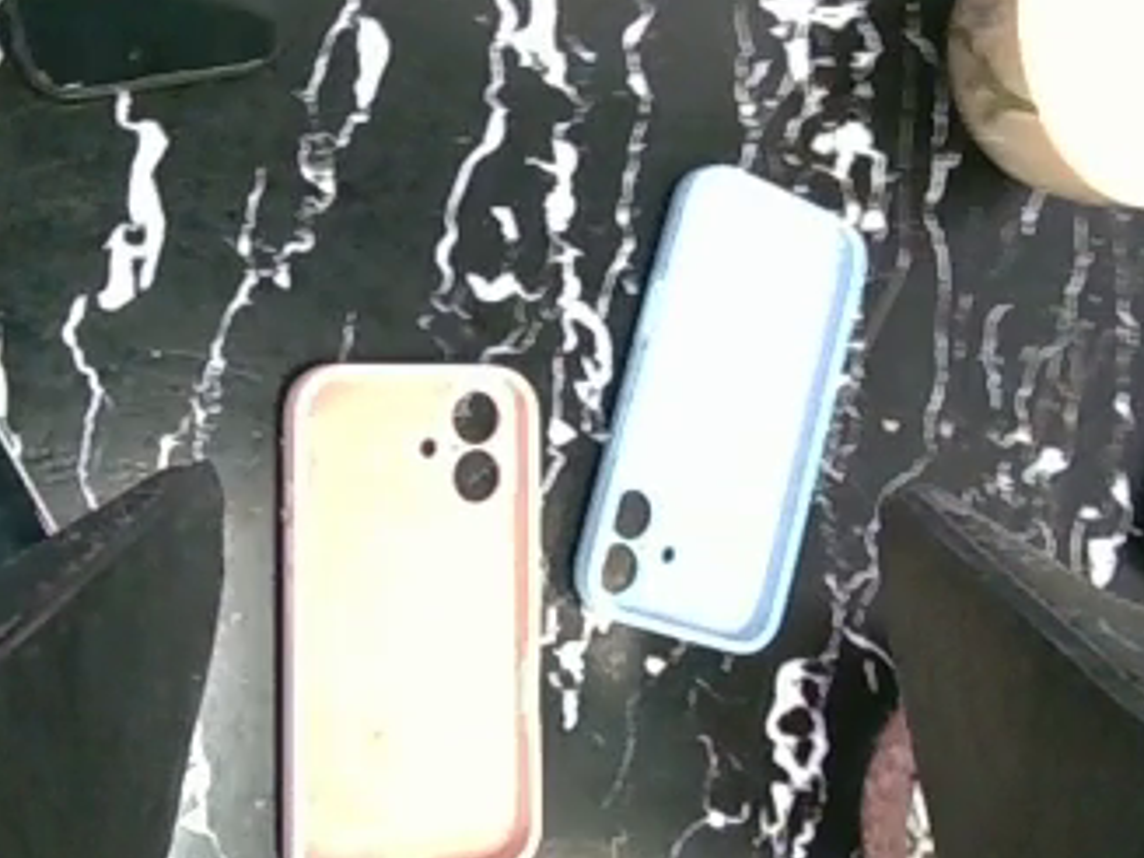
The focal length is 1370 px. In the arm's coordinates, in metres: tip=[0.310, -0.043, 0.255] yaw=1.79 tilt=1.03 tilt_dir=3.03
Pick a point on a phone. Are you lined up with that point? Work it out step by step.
Phone: pixel (411, 460)
Spot straight below the gripper: (122, 462)
Offset right in the picture ≈ 0.082 m
Offset up in the picture ≈ 0.002 m
Picture right, in the arm's axes = (cos(yaw), sin(yaw)) = (cos(1.79), sin(1.79)) = (-0.217, 0.976)
Picture up, in the arm's axes = (-sin(yaw), cos(yaw)) = (-0.976, -0.217)
Move = offset right × picture right + offset up × picture up = 0.082 × (-0.217, 0.976) + 0.002 × (-0.976, -0.217) = (-0.020, 0.080) m
Target = tip + move = (0.310, -0.043) + (-0.020, 0.080) = (0.290, 0.037) m
Distance to move = √((-0.020)² + 0.080²) = 0.082 m
Lined up (within 0.02 m)? 0.082 ≥ 0.02, so no
